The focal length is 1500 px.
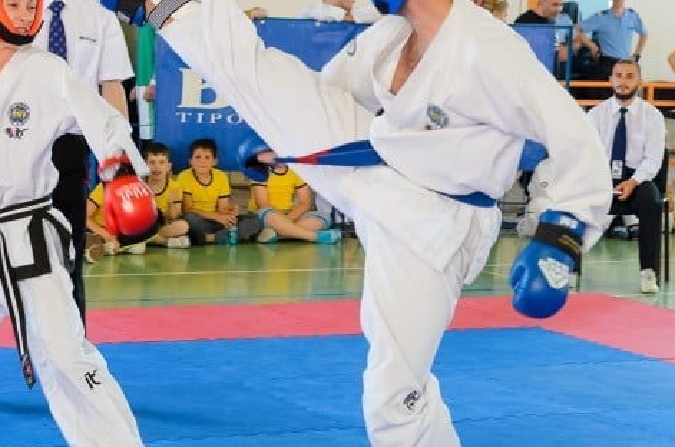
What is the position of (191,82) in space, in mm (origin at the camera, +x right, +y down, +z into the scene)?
(-1087, -1050, 11104)

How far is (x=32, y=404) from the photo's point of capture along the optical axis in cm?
597

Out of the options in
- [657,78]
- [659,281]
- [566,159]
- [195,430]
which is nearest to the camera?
[566,159]

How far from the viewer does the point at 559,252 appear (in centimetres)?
374

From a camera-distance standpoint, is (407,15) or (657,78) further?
(657,78)

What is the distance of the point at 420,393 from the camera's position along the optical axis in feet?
12.6

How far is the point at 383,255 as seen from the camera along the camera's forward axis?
3893mm

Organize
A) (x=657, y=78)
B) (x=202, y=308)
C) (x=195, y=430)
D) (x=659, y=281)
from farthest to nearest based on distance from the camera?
(x=657, y=78) → (x=659, y=281) → (x=202, y=308) → (x=195, y=430)

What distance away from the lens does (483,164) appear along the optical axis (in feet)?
12.6

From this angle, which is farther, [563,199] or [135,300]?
[135,300]

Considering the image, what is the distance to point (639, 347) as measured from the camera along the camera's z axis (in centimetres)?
762

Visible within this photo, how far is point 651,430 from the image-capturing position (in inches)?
231

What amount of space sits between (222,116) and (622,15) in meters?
5.42

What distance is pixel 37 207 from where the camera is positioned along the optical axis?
440 cm

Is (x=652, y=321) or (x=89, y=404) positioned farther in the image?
(x=652, y=321)

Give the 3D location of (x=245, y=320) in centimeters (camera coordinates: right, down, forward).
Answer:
(-50, 52, 806)

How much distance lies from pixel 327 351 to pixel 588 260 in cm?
426

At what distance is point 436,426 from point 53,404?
47.4 inches

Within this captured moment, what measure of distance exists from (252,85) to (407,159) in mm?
457

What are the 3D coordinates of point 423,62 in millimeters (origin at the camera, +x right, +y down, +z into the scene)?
(220, -412, 3836)

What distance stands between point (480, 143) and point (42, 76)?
1.36 metres

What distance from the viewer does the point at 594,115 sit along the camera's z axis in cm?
955

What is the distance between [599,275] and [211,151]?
3.01 m
